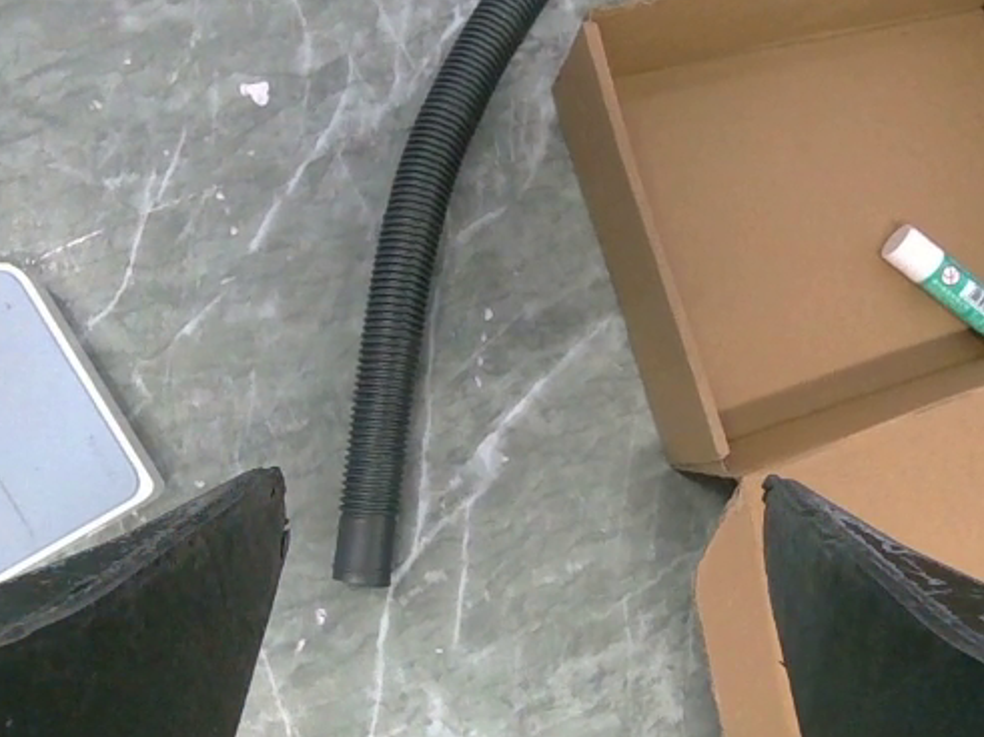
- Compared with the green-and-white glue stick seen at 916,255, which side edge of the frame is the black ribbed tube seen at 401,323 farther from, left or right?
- right
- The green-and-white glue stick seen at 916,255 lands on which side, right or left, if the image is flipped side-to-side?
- left
